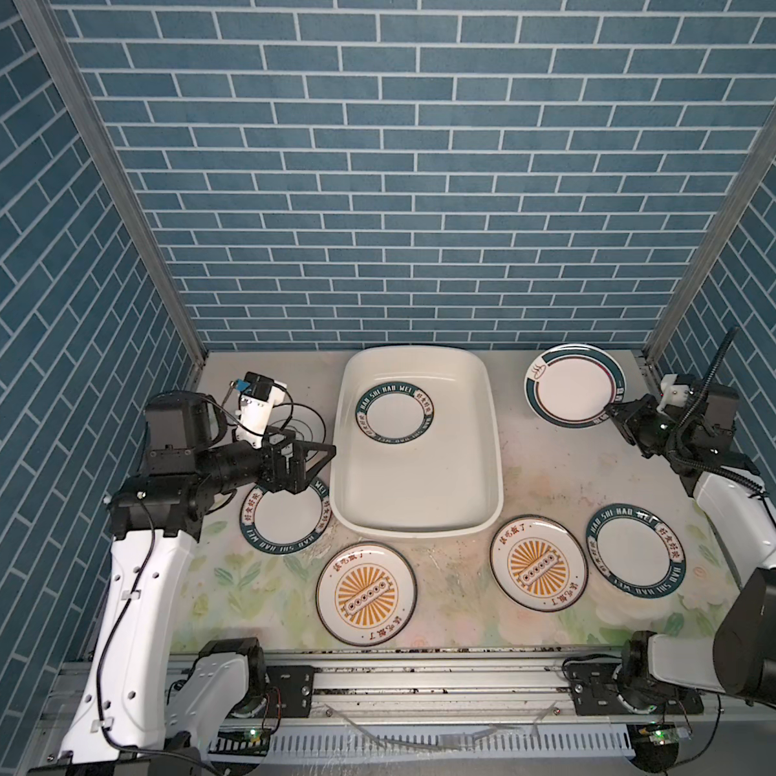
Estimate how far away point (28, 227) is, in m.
0.71
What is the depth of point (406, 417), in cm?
110.4
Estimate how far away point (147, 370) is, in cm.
103.6
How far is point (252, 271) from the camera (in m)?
1.08
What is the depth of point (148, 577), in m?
0.43
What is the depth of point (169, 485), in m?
0.48
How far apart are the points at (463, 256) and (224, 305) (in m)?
0.58
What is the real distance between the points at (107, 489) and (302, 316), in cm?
56.2
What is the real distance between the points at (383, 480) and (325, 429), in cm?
18.0
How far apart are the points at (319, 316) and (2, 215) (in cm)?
63.3
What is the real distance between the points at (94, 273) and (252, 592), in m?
0.64
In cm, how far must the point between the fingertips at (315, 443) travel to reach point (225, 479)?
15.2
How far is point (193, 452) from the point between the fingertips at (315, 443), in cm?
20.0
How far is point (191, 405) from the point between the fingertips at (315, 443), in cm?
20.3
